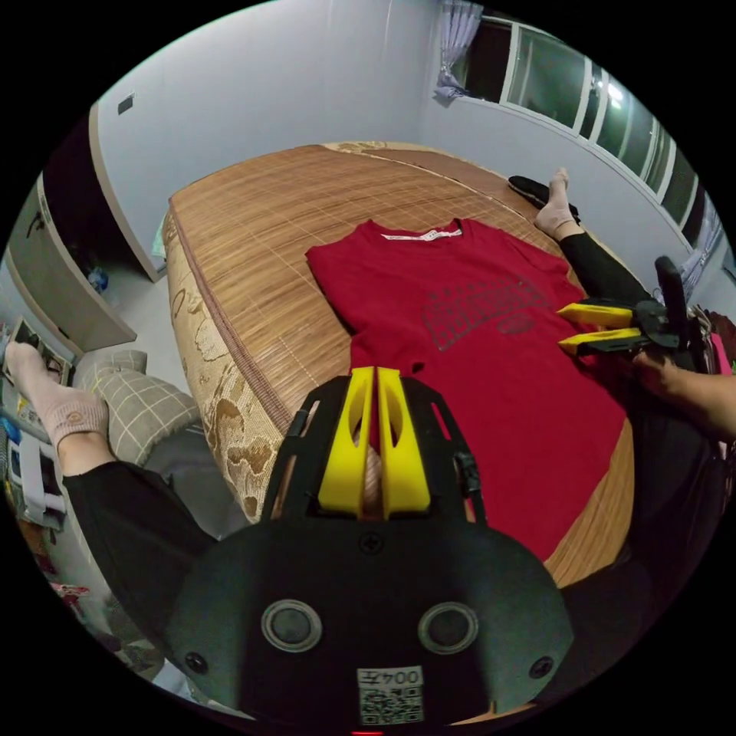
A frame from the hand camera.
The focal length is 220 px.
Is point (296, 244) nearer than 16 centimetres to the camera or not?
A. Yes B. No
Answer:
B
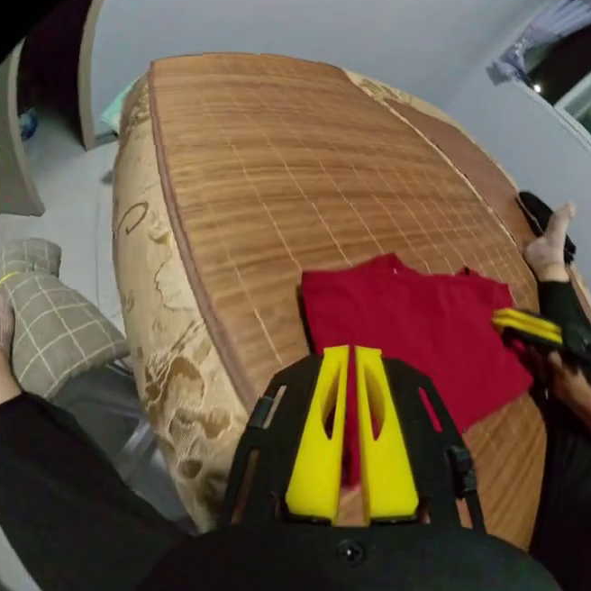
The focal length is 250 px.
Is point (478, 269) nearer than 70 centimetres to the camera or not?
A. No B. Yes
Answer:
B
